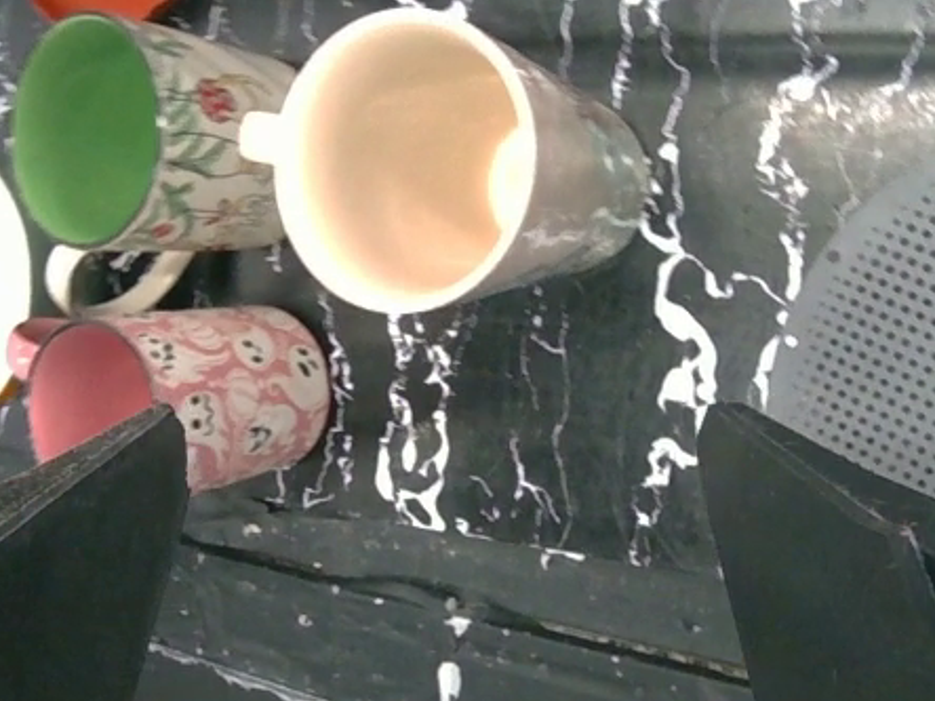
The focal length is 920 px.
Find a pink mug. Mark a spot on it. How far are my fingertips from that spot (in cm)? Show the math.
Where the fingertips would meet: pixel (445, 421), depth ≈ 14.9 cm
Pink mug: pixel (228, 363), depth ≈ 40.5 cm
Forward = object depth - fingertip depth = 40.5 - 14.9 = 25.6 cm
Right of the fingertips ≈ -9.9 cm
Down from the fingertips ≈ 0.7 cm
Straight-line distance = √(forward² + right² + down²) = √(25.6² + (-9.9)² + 0.7²) = 27.5 cm
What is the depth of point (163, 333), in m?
0.387
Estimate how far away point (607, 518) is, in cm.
40.0
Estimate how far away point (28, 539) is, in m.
0.093
